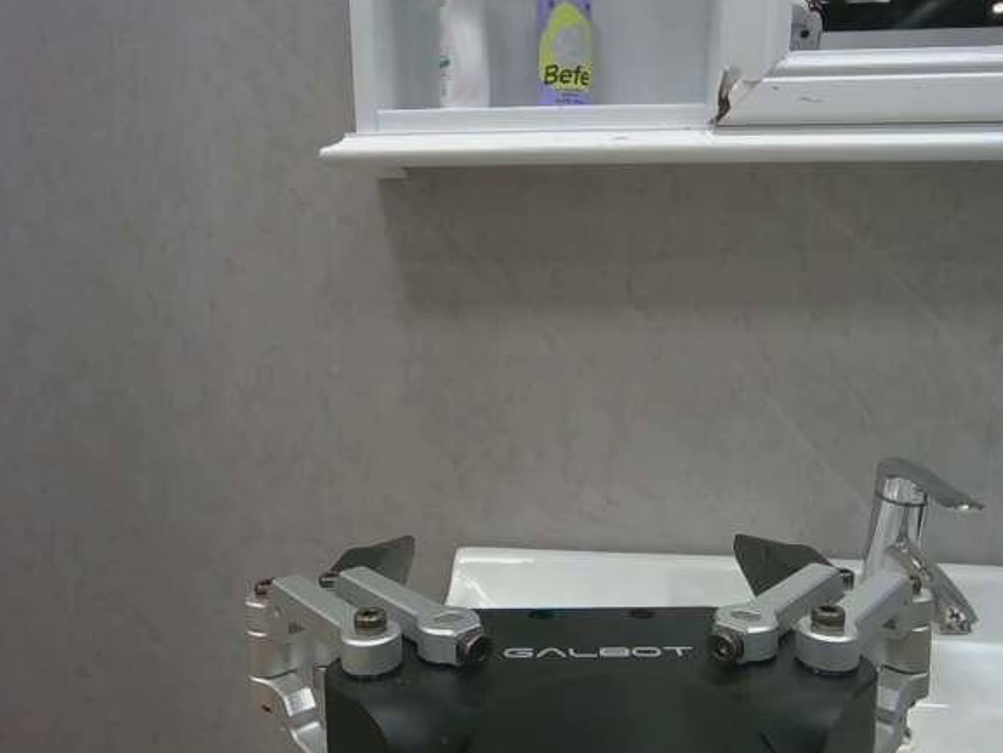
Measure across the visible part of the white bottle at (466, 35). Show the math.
Actual size ≈ 3.5 cm
Edge pixels: (439, 37), (485, 35)
Apparent size = √((485 - 439)² + (37 - 35)²) = 46 px
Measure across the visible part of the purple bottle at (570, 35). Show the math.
Actual size ≈ 4.1 cm
Edge pixels: (539, 35), (591, 35)
Apparent size = 591 - 539 = 52 px
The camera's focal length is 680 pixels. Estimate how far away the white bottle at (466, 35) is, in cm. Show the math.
Depth = focal length × actual size / apparent size = 680 × 3.5 / 46 = 51.7 cm
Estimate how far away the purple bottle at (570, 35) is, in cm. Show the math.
Depth = focal length × actual size / apparent size = 680 × 4.1 / 52 = 53.6 cm
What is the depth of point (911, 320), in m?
0.613
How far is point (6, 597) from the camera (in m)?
0.781
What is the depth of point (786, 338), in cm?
62.7
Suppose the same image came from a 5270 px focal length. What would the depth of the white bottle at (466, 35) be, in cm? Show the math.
Depth = focal length × actual size / apparent size = 5270 × 3.5 / 46 = 401.0 cm
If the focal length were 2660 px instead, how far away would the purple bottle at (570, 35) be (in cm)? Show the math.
Depth = focal length × actual size / apparent size = 2660 × 4.1 / 52 = 209.7 cm
